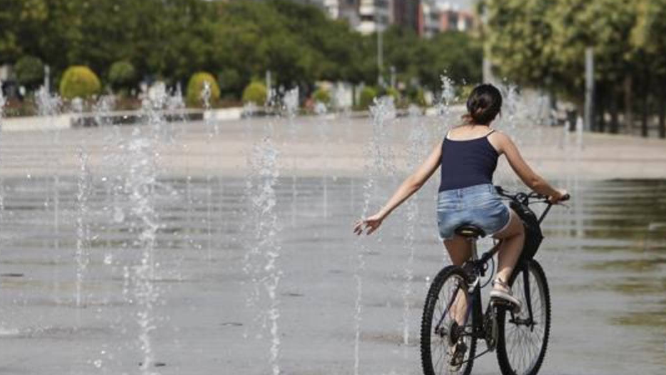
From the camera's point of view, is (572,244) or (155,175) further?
(155,175)

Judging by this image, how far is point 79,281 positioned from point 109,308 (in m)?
2.14

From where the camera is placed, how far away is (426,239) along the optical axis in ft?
70.5

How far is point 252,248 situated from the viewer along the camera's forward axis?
66.5ft

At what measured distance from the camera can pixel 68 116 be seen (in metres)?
79.8

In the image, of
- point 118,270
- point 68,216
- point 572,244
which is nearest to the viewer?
point 118,270

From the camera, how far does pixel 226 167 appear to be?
40577 millimetres

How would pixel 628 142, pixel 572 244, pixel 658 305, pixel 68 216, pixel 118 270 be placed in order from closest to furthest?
pixel 658 305 < pixel 118 270 < pixel 572 244 < pixel 68 216 < pixel 628 142

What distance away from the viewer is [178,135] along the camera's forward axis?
6660 centimetres

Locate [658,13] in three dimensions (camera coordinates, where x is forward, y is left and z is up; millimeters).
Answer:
(57930, -8308, 4434)

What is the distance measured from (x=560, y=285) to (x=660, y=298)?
1.26 metres

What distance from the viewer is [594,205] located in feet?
92.0

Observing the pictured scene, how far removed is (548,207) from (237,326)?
3212mm

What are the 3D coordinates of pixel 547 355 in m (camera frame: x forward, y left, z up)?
(11.92, -1.13, -0.88)

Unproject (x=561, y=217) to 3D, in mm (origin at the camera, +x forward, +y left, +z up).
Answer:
(25498, -2558, -341)

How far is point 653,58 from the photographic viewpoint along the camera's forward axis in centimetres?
7317

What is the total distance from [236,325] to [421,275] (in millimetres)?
4018

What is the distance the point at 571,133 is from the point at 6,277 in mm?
54538

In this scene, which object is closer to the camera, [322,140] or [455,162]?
[455,162]

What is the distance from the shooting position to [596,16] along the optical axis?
245 feet

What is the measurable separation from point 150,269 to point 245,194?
12.9m

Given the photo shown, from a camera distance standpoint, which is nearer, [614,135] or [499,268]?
[499,268]

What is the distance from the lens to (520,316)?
35.3ft
